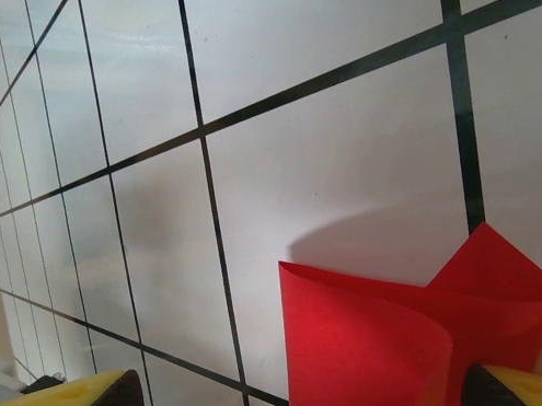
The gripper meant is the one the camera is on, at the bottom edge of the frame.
Am I to the right of the red paper sheet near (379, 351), meaning I should slide left?
1) No
2) Yes
1
how far is the red paper sheet in front of gripper along the direction its pointing
1) 2.6 centimeters
2) 1.6 centimeters
2
